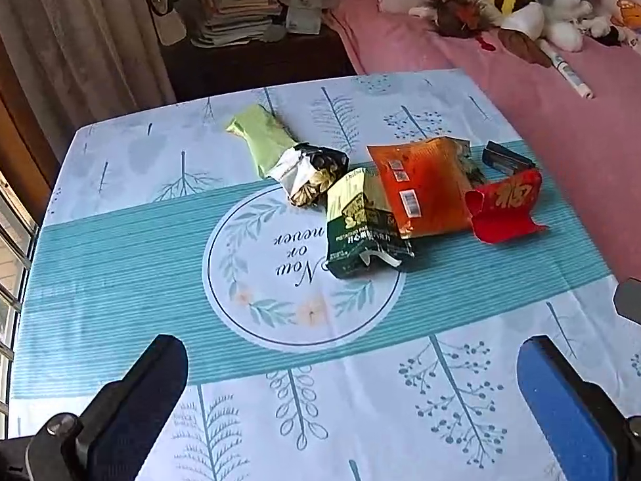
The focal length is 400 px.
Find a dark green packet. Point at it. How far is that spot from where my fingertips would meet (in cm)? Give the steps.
Where the fingertips would meet: at (347, 331), depth ≈ 13.1 cm
Dark green packet: at (362, 225), depth ≈ 36.5 cm
Forward = object depth − fingertip depth = 36.5 − 13.1 = 23.4 cm
Right of the fingertips ≈ 1.3 cm
Down from the fingertips ≈ -3.6 cm
Distance = √(forward² + right² + down²) = √(23.4² + 1.3² + (-3.6)²) = 23.7 cm
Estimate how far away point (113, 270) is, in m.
0.385
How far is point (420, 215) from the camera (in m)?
0.392
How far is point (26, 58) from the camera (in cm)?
60.7
